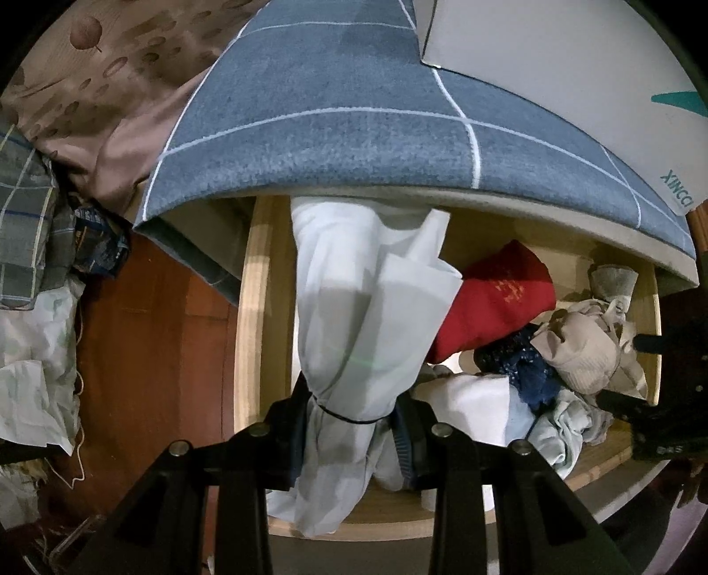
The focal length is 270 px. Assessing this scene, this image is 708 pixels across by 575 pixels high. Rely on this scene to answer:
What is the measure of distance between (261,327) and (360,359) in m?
0.084

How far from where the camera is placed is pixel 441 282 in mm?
79

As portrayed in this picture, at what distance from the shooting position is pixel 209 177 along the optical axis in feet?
0.257

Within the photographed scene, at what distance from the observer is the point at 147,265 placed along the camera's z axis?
0.559 meters

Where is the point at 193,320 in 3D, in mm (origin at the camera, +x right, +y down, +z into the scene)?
(-353, 36, 540)

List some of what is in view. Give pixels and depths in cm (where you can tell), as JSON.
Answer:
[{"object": "beige bra", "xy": [580, 358]}, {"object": "reddish-brown floor", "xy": [155, 345], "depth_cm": 52.9}, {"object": "white XINCCI box", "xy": [575, 75]}, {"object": "white garment", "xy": [363, 310], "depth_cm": 8.2}, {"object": "blue-grey mattress", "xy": [336, 124]}]

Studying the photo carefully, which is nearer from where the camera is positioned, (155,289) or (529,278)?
(529,278)

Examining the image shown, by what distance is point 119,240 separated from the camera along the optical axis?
1.707 feet

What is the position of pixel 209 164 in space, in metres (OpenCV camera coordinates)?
(-0.051, -0.051, 0.080)

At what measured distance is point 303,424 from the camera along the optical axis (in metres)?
0.086

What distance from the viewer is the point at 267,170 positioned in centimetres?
7.6

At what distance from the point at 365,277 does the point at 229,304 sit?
53.4 cm

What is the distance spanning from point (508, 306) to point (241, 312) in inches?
7.09

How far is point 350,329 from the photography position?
8.3 cm

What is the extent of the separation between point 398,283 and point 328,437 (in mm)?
58

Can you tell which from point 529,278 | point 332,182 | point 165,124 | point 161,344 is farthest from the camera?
point 161,344

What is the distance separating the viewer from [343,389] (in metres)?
0.085

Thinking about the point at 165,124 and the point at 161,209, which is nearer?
the point at 161,209
